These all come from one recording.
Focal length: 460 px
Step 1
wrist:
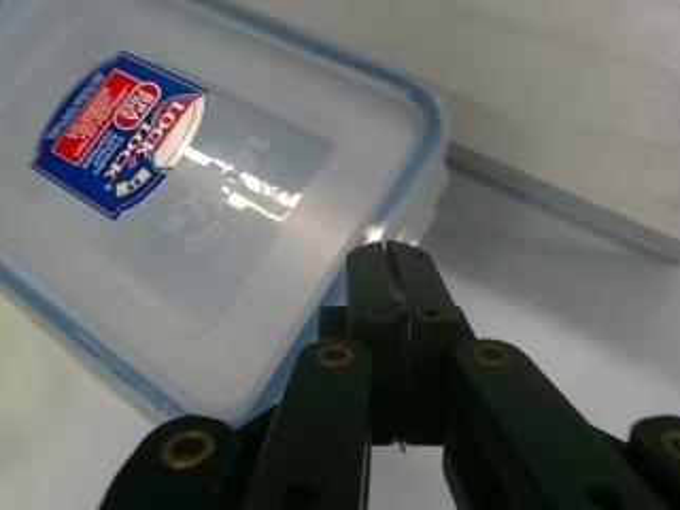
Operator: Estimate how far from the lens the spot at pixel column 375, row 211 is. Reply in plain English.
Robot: 13.3 centimeters from the camera.
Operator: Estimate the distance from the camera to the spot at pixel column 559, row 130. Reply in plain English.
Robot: 18.7 centimeters or so.
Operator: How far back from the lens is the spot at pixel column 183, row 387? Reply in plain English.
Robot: About 12.7 centimeters from the camera.
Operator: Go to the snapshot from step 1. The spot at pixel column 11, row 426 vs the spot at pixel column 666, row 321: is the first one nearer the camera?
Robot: nope
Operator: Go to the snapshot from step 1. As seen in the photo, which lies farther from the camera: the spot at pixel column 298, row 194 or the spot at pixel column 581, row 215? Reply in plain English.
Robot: I think the spot at pixel column 581, row 215.
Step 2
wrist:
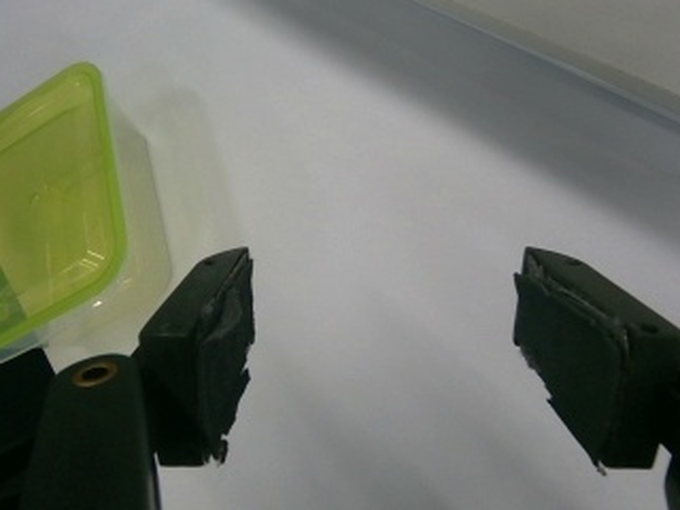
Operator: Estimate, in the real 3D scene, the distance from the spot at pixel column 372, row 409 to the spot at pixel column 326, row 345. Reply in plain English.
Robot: They're about 3.5 centimeters apart.
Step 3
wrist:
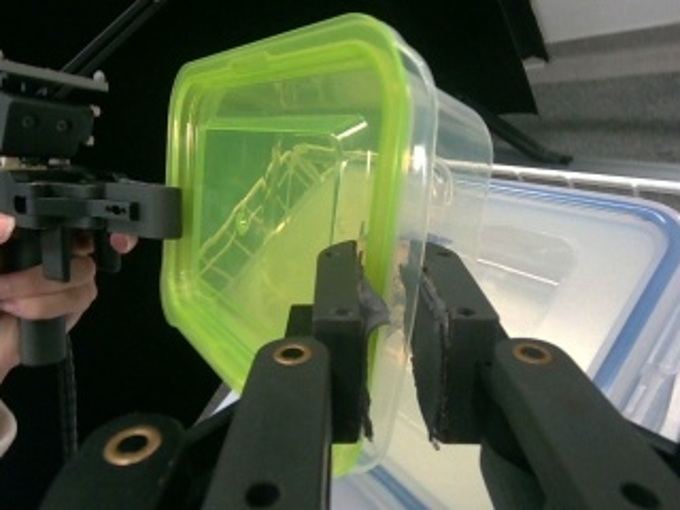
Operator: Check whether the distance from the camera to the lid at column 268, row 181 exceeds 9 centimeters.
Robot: yep
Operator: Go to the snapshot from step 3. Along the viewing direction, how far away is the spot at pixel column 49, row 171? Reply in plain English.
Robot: Roughly 24.4 centimeters from the viewpoint.
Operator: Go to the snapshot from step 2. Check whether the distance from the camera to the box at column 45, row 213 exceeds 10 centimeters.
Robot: yep
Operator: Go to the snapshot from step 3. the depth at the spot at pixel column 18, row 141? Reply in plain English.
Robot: 24.0 centimeters, roughly.
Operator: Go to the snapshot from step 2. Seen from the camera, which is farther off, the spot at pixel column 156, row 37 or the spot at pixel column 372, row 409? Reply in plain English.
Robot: The spot at pixel column 156, row 37 is the more distant one.
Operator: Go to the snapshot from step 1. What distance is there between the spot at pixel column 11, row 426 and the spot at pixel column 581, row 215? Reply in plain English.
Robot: Somewhere around 26.0 centimeters.
